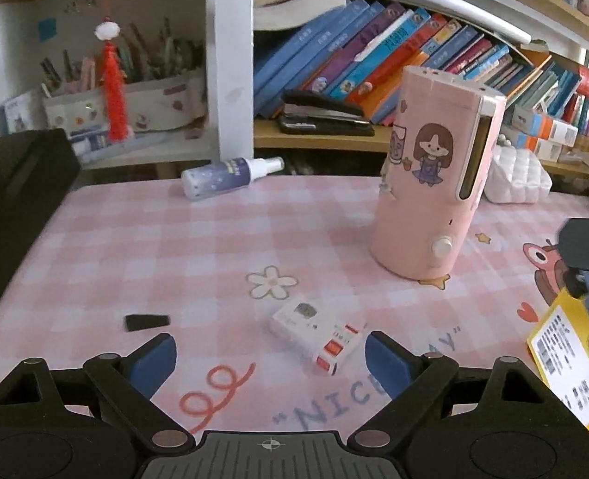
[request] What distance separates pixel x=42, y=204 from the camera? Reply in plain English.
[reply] I'd say 0.309 m.
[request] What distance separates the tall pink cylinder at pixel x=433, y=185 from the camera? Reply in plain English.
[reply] I'd say 0.232 m.
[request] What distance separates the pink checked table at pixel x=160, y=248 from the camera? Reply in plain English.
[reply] I'd say 0.292 m.
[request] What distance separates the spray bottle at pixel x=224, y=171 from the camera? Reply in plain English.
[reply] I'd say 0.359 m.
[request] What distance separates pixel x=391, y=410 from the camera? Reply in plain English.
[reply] I'd say 0.069 m.
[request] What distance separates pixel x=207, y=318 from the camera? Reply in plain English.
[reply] I'd say 0.234 m.
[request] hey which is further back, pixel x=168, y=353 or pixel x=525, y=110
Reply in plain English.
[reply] Pixel x=525, y=110 is more distant.
